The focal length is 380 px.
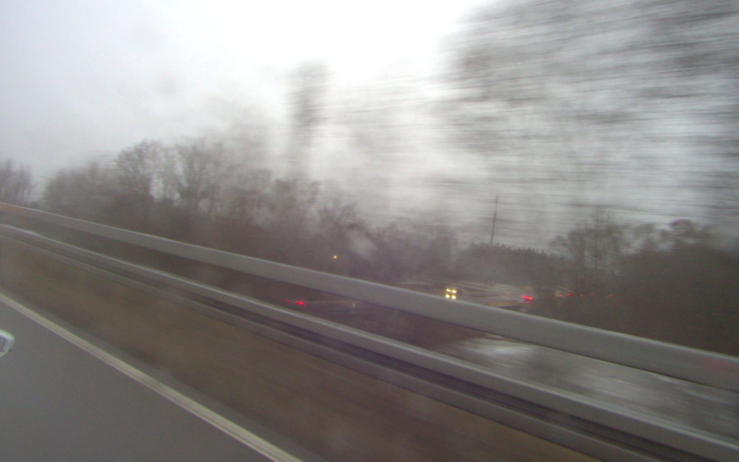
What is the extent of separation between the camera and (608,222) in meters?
5.75

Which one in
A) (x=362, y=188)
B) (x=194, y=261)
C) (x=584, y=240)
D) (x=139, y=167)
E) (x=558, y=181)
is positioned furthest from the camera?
(x=139, y=167)

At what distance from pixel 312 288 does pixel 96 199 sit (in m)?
13.4

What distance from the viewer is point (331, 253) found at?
7.41 m

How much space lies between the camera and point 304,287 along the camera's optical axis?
3.82 meters

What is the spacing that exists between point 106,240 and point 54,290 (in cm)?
115

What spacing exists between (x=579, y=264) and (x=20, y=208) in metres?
11.0

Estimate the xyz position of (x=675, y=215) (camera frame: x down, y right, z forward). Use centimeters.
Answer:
(-43, 516, 644)

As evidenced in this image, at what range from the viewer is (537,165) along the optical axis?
21.0 ft

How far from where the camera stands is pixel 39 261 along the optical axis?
7.79m

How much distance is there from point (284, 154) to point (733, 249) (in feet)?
34.0

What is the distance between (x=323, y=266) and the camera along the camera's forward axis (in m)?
7.27

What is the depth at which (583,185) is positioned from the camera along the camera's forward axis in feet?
19.4

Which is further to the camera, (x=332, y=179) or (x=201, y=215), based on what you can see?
(x=201, y=215)

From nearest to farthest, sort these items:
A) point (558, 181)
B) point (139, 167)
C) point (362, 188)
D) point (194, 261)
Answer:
point (194, 261) → point (558, 181) → point (362, 188) → point (139, 167)

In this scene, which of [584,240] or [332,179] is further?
[332,179]

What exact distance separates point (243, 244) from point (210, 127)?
5900 mm

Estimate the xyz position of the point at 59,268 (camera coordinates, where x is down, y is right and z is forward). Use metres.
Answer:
(0.57, -6.93, 8.43)

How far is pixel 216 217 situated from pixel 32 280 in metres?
3.67

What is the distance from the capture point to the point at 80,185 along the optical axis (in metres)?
12.9

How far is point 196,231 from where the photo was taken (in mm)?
9935

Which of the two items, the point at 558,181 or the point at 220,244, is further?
the point at 220,244

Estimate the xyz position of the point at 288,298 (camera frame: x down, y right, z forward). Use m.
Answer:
(1.15, -1.72, 7.89)
